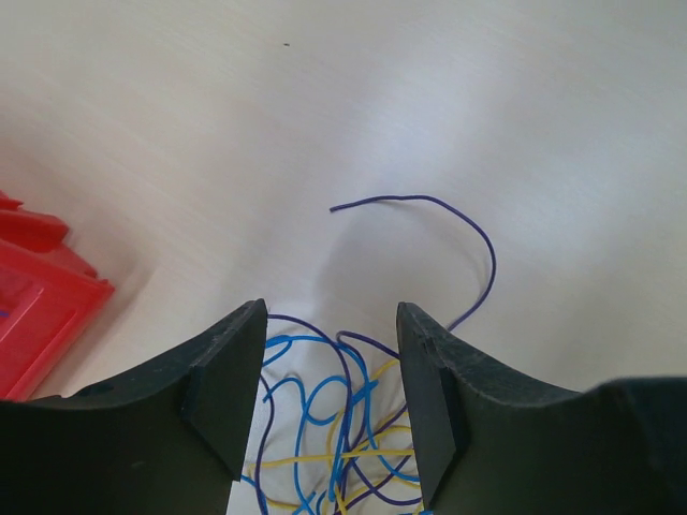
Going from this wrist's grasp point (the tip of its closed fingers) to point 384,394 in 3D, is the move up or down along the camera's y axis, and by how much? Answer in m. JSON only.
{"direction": "down", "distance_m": 0.050}

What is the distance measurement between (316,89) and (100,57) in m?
0.122

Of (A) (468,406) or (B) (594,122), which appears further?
(B) (594,122)

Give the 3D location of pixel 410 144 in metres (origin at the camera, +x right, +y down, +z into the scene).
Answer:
(0.033, -0.061, 0.214)

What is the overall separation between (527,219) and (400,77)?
97mm

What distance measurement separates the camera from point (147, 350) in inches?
8.83

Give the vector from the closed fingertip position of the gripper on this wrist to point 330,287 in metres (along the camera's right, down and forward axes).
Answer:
(-0.003, -0.004, 0.067)

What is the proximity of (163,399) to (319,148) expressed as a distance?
0.172m

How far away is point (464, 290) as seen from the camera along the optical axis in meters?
0.211

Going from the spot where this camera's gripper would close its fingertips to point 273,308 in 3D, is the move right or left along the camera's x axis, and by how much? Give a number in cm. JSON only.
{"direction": "left", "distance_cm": 3.2}

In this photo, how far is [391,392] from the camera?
214mm

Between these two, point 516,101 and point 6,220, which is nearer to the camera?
point 6,220

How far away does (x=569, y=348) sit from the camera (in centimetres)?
20.7

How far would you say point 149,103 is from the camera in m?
0.226

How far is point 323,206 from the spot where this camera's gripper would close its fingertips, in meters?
0.082

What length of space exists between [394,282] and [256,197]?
0.278 ft

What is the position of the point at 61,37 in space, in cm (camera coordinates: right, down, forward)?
(-15.8, -12.6, 23.1)

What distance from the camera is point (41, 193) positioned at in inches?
9.07

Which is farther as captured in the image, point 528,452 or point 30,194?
point 30,194

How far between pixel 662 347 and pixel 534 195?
97mm

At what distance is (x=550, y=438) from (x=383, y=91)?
20.2cm

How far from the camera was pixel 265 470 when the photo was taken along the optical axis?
21.9 cm

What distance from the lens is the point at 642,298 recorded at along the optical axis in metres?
0.205

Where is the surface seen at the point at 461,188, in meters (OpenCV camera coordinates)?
(0.058, -0.038, 0.212)

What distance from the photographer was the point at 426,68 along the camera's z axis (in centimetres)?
21.4

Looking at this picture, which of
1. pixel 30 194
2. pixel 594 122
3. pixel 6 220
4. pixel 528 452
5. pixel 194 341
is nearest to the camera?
pixel 528 452

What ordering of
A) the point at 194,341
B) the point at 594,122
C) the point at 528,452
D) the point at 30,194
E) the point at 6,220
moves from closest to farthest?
the point at 528,452 < the point at 194,341 < the point at 6,220 < the point at 594,122 < the point at 30,194
